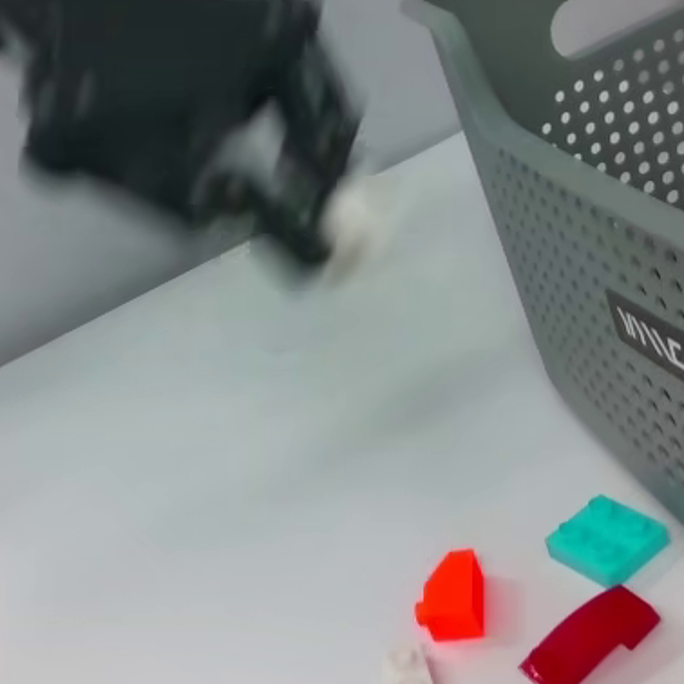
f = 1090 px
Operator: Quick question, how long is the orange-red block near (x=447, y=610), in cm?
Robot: Around 3.2 cm
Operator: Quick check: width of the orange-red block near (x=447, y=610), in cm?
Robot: Around 2.1 cm
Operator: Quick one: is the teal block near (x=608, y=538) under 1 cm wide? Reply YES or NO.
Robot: NO
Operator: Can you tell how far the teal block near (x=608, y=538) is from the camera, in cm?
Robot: Around 40.5 cm
